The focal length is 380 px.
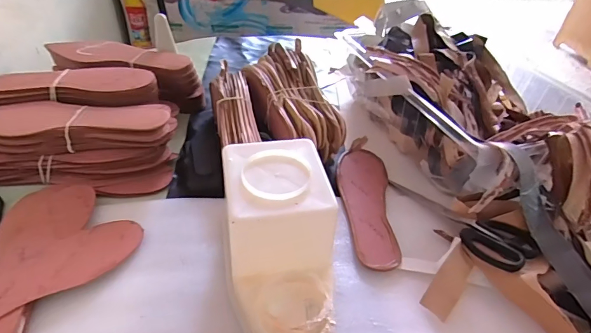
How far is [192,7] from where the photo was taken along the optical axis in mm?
1050

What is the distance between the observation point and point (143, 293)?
386mm

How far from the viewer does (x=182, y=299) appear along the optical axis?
381 mm

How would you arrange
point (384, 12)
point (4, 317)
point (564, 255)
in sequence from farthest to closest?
point (384, 12), point (564, 255), point (4, 317)

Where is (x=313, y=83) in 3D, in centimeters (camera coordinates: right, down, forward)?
(2.9, -13.2, 60.9)

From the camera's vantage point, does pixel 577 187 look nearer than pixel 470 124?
Yes

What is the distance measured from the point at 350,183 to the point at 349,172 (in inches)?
1.01

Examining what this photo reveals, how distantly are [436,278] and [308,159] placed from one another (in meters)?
0.18

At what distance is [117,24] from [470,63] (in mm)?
932

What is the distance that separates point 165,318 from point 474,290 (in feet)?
1.02

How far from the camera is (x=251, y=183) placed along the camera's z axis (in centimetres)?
35.3

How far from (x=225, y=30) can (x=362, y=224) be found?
81.7 centimetres

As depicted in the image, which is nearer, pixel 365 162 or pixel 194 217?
pixel 194 217

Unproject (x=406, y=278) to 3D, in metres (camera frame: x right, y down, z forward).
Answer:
(0.119, 0.120, 0.410)

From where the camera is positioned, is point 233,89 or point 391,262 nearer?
point 391,262

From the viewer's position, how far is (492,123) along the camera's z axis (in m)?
0.50

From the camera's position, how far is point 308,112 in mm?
531

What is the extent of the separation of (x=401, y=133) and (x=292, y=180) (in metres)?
0.29

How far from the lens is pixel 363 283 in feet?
1.34

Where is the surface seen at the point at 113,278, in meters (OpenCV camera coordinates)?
(-0.190, 0.117, 0.399)

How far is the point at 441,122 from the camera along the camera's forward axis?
1.567 feet

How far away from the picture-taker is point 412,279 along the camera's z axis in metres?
0.41

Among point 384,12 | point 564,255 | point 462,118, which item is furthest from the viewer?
point 384,12
